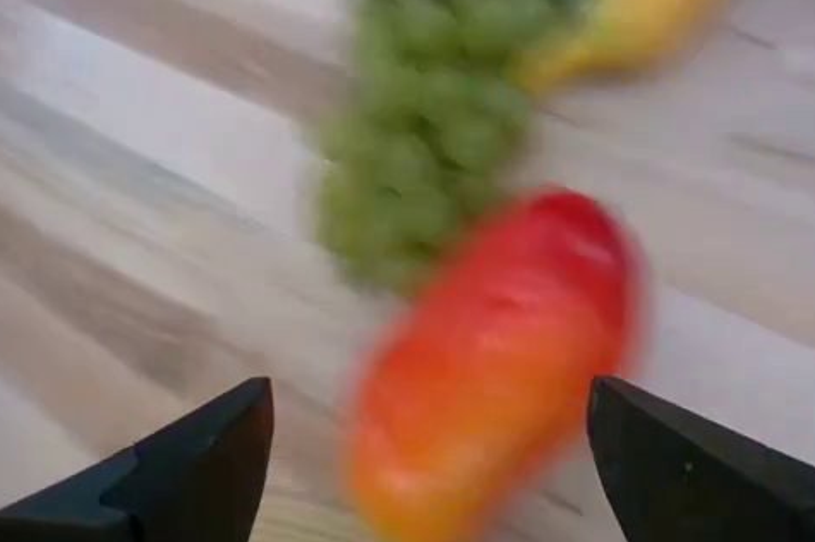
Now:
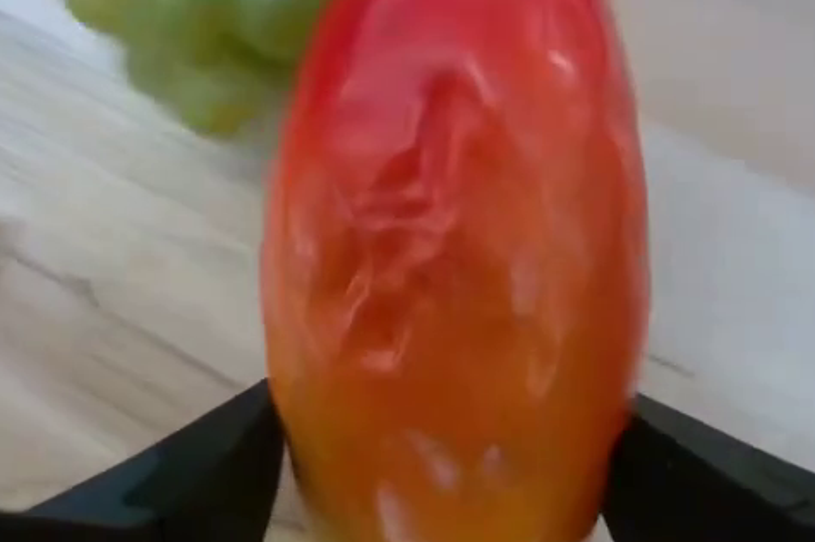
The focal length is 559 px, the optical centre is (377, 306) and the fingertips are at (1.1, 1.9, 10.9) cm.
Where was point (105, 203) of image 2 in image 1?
[281, 310]
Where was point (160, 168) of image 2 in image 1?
[319, 290]
